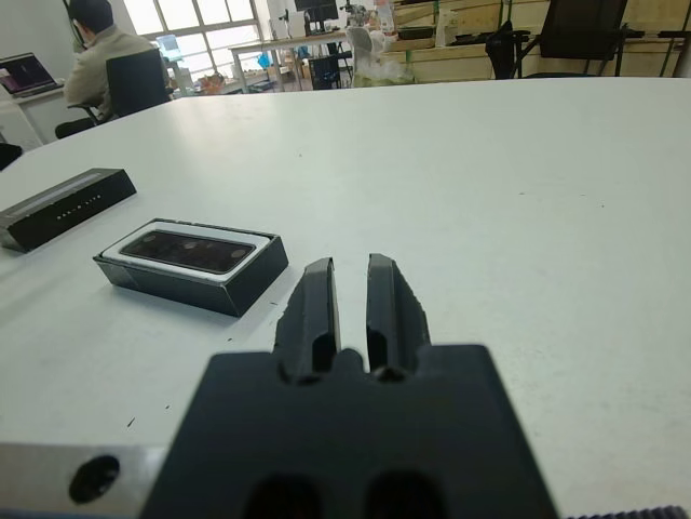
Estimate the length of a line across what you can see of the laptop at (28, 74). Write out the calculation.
Real span ≈ 26.1 cm
Opposite edges: (23, 54), (33, 94)
Apparent span = √((33 − 23)² + (94 − 54)²) = 41 px
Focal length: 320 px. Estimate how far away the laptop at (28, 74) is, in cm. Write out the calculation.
Depth = focal length × real span ÷ apparent span = 320 × 26.1 ÷ 41 = 203.7 cm
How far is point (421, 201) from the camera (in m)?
0.24
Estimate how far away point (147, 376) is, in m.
0.14
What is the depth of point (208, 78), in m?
3.79
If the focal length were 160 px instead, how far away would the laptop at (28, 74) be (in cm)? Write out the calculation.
Depth = focal length × real span ÷ apparent span = 160 × 26.1 ÷ 41 = 101.9 cm
